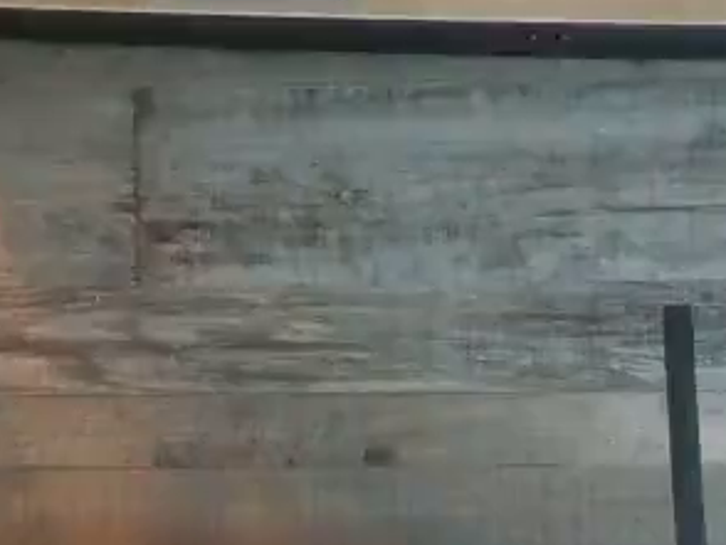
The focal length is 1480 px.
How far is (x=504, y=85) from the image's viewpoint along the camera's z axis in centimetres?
99.0

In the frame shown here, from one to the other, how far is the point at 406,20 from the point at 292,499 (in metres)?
0.306

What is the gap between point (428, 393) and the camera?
956mm

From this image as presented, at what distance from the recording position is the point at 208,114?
0.977 metres

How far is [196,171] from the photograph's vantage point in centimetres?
97.1

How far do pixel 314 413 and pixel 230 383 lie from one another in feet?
0.188

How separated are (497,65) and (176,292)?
0.257 m

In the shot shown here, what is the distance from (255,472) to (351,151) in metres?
0.218

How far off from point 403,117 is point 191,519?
29.5 cm

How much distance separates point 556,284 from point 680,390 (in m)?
0.104

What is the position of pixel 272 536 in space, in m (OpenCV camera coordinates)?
(-0.057, 0.168, 0.938)

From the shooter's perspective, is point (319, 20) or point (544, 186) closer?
point (319, 20)

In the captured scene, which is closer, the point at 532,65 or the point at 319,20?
the point at 319,20

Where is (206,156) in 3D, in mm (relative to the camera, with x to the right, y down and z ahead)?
(-102, -75, 973)

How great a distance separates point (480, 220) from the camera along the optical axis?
0.974 metres

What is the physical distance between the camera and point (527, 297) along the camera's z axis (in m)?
0.968

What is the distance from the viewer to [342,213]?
971mm

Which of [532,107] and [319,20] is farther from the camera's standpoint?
[532,107]

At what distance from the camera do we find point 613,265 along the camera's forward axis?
38.35 inches

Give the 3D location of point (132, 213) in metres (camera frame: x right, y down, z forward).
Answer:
(-0.150, -0.038, 0.965)

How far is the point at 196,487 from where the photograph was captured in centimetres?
94.1
